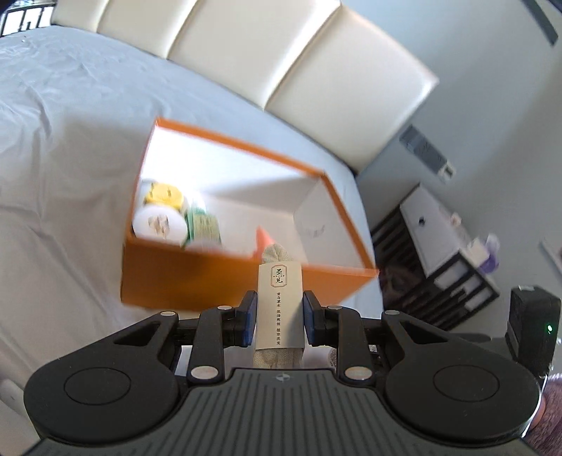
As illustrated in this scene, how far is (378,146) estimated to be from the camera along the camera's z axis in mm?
911

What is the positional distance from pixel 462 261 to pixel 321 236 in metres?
0.574

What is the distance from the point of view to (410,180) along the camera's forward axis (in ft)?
3.426

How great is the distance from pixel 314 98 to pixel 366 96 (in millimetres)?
187

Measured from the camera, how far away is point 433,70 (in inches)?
29.58

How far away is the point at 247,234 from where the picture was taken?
405 mm

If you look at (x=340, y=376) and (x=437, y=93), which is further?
(x=437, y=93)

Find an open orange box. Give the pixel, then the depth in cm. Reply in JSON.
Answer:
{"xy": [197, 277], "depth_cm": 22.6}

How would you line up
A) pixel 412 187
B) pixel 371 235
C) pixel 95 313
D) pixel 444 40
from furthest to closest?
1. pixel 371 235
2. pixel 412 187
3. pixel 444 40
4. pixel 95 313

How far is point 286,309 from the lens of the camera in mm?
130

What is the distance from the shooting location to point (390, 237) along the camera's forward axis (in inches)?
47.95

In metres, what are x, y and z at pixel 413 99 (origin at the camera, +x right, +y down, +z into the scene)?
(0.476, -0.477, 0.777)

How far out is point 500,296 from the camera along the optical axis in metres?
0.738

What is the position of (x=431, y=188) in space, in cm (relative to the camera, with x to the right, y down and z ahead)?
(67.9, -19.5, 104.5)

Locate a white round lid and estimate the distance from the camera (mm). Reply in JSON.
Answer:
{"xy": [160, 222], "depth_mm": 289}

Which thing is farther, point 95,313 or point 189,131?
point 189,131

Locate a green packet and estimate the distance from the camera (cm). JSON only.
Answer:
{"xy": [203, 226], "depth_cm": 32.7}

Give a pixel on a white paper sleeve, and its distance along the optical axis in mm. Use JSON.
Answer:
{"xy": [279, 308], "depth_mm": 130}

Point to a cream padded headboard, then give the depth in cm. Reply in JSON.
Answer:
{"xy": [267, 52], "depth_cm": 75.6}

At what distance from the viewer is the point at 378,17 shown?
0.671m

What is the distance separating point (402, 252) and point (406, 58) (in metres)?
0.923

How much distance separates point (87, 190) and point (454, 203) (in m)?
1.341
